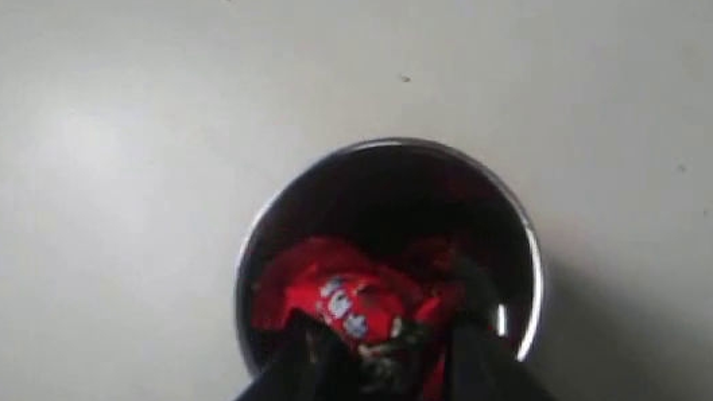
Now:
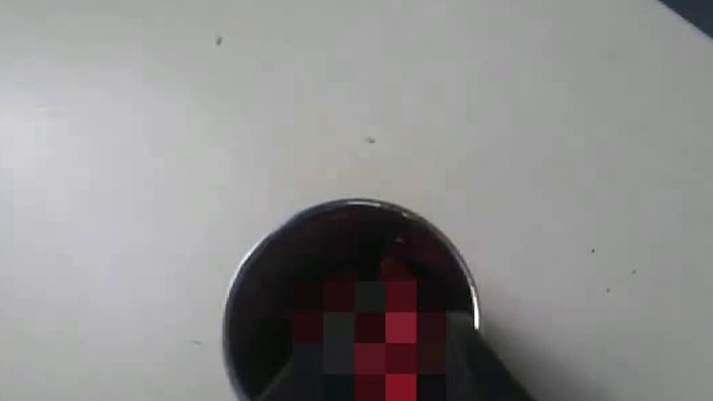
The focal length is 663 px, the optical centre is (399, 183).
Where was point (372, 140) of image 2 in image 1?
[406, 79]
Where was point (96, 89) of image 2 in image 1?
[108, 66]
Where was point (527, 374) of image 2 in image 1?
[614, 322]
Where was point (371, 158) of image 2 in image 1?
[406, 98]
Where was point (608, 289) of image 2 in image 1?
[703, 213]
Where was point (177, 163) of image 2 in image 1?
[198, 133]
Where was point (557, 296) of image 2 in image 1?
[640, 228]
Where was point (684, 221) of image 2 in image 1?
out of view
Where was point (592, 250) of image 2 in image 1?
[678, 169]
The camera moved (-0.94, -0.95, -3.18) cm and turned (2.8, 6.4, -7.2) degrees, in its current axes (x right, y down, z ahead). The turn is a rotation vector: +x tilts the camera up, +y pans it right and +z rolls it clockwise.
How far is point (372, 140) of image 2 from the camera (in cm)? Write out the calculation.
In image 1: (406, 79)
Lens distortion: small
Corrected for the turn = (406, 79) rotated by (-2.8, -6.4, 7.2) degrees = (343, 109)
Parallax in y = 109 - 140 = -31 px
Pixels from centre = 109 - 183 = -74 px
Depth = (focal length * move down - pixels from centre * move ahead) / parallax = (663 * (-0.95) - (-74) * (-3.18)) / (-31) = (-629.85 - 235.32) / (-31) = -865.17 / (-31) = 27.9 cm
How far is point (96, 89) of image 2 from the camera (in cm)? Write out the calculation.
In image 1: (108, 66)
Lens distortion: small
Corrected for the turn = (108, 66) rotated by (-2.8, -6.4, 7.2) degrees = (34, 52)
Parallax in x = 34 - 96 = -62 px
Pixels from centre = 34 - 399 = -365 px
Depth = (focal length * move right - pixels from centre * move ahead) / parallax = (663 * (-0.94) - (-365) * (-3.18)) / (-62) = (-623.22 - 1160.7) / (-62) = -1783.92 / (-62) = 28.8 cm
